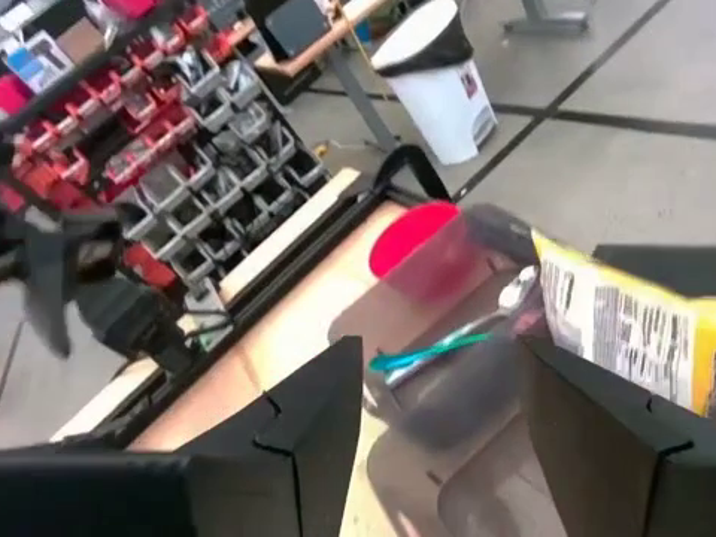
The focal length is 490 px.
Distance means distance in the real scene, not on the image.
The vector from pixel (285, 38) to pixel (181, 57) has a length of 0.43 metres.
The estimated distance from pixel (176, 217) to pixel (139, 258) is 0.30 metres.
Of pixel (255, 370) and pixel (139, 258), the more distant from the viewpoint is pixel (139, 258).
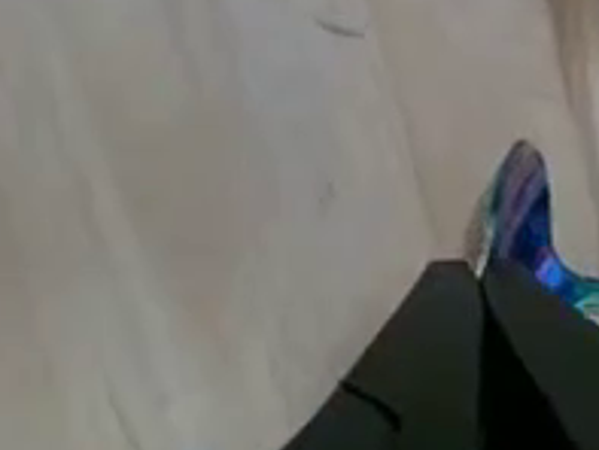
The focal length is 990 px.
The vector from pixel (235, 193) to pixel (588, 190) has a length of 0.10 metres.
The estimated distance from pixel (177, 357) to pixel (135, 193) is 0.04 metres.
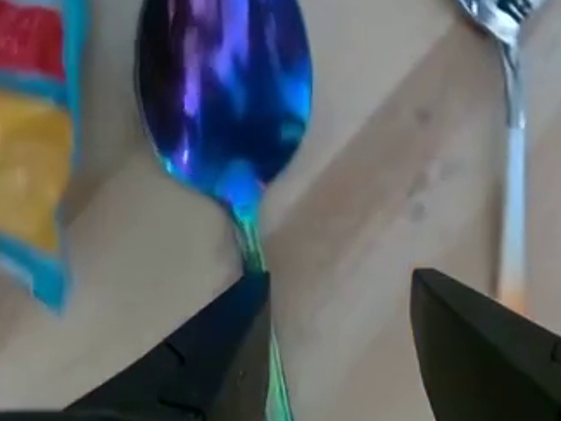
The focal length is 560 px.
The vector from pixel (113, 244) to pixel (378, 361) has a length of 0.09 metres.
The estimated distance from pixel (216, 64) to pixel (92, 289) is 0.07 metres.
